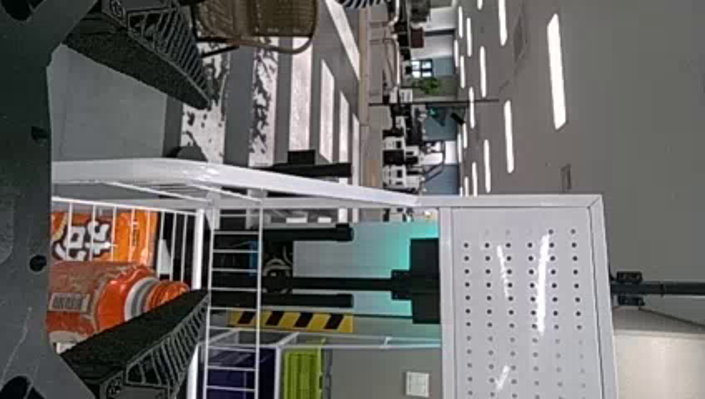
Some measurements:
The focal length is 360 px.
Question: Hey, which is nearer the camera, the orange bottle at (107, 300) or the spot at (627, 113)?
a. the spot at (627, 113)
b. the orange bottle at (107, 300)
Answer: b.

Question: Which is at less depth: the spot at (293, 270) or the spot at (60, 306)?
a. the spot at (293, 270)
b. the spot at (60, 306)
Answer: b.

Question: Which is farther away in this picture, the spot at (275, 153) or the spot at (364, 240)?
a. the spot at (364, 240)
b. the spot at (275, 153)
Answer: b.

